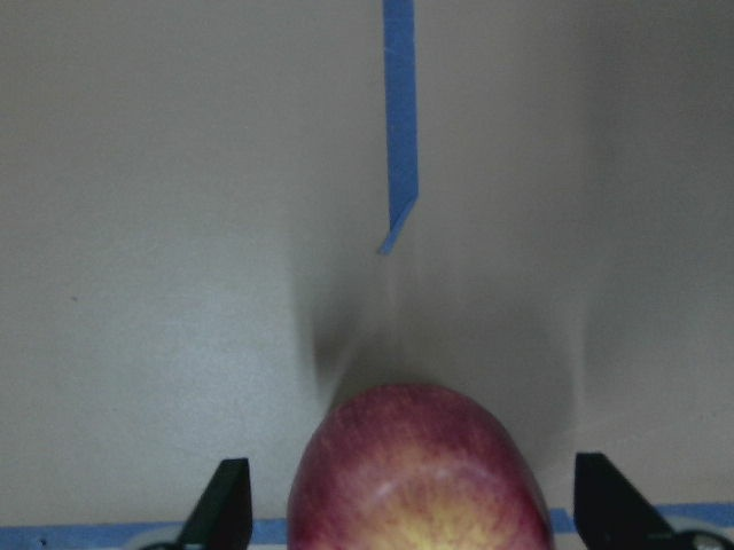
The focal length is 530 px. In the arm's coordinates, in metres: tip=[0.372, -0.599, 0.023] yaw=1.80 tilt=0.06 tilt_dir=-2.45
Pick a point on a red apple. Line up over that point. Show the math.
Red apple: at (408, 466)
Where the gripper would land: (408, 466)
Error right in the image ≈ -0.001 m
Error up in the image ≈ 0.013 m
Image right, in the arm's axes = (cos(yaw), sin(yaw)) = (cos(1.80), sin(1.80)) = (-0.227, 0.974)
Image up, in the arm's axes = (-sin(yaw), cos(yaw)) = (-0.974, -0.227)
Move = error right × image right + error up × image up = -0.001 × (-0.227, 0.974) + 0.013 × (-0.974, -0.227) = (-0.012, -0.004) m
Goal = tip + move = (0.372, -0.599) + (-0.012, -0.004) = (0.360, -0.603) m
Length of the move = √((-0.012)² + (-0.004)²) = 0.013 m
Lined up already (within 0.02 m)? 0.013 < 0.02, so yes
